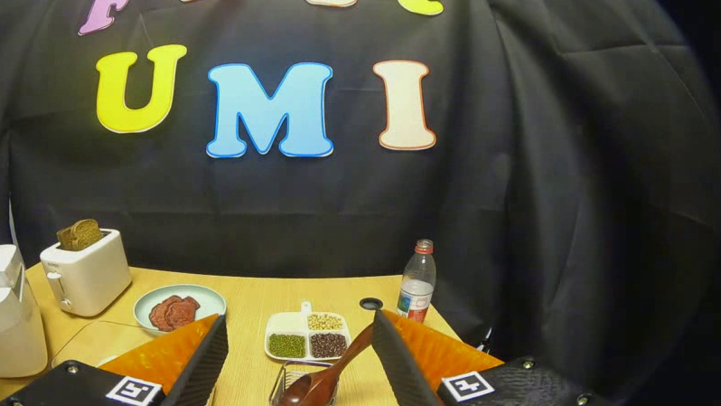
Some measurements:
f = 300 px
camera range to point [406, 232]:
0.869 metres
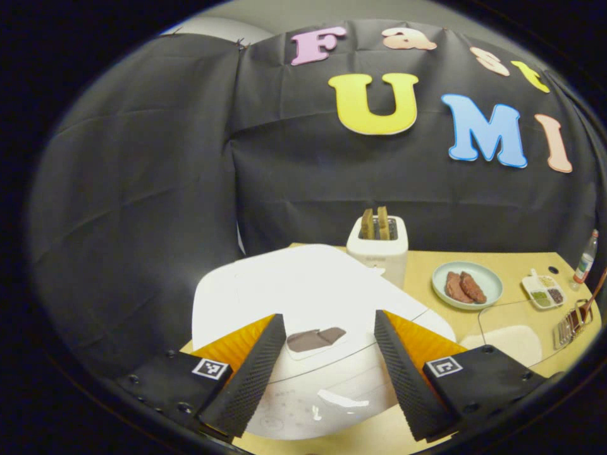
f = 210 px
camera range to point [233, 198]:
0.974 metres
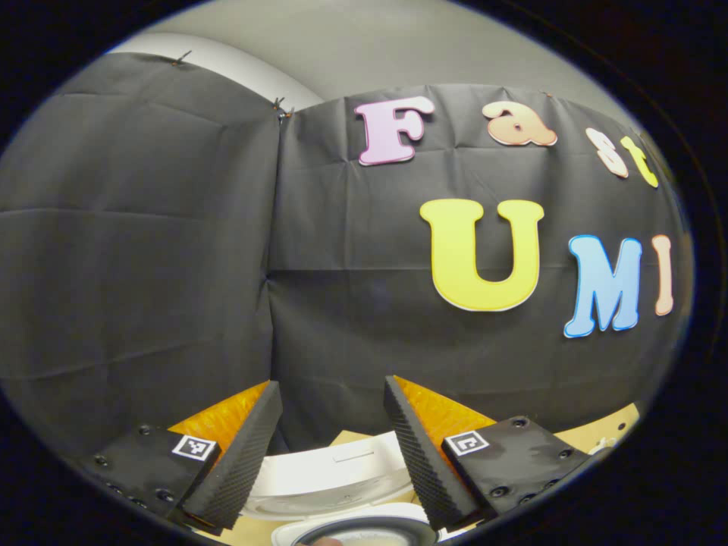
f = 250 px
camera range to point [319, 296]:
0.758 metres
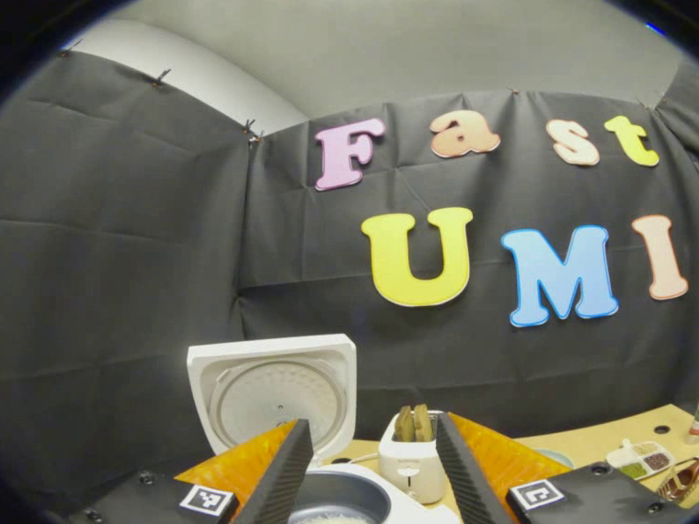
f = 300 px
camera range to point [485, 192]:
0.847 metres
